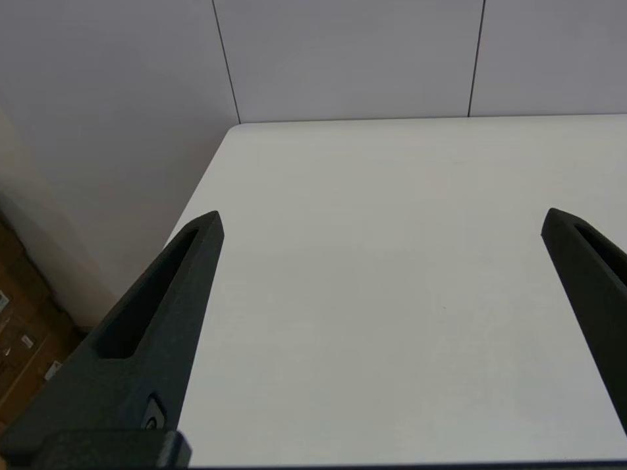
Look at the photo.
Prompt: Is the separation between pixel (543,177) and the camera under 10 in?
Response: no

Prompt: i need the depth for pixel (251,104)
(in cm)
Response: 72.6 cm

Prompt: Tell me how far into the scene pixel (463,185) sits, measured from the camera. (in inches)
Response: 21.7 in

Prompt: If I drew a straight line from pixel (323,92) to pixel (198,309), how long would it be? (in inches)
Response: 25.6 in

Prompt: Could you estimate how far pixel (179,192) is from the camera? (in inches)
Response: 34.2 in

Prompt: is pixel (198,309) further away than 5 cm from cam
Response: yes

